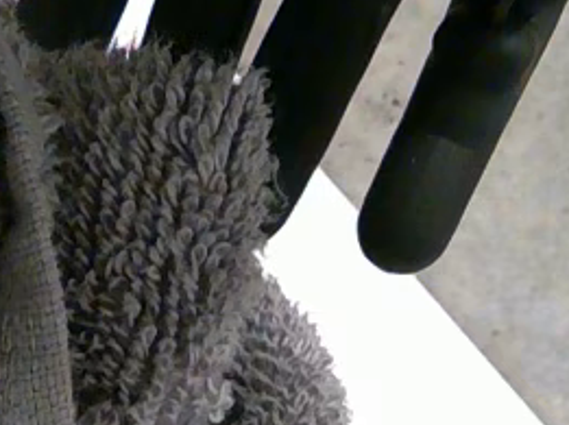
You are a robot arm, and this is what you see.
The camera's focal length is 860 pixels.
From where this photo was taken, how far away is point column 424, row 35, in centimeters?
67.6 cm
Tell me the distance from the viewpoint to point column 513, row 273. Report lengths in centimeters.
69.3 cm
Please report the distance between the lens and point column 467, row 341. Report lengths in centimeters.
70.8 cm
How far away from the viewer does point column 469, row 253 sit, in centimeters?
69.9 cm
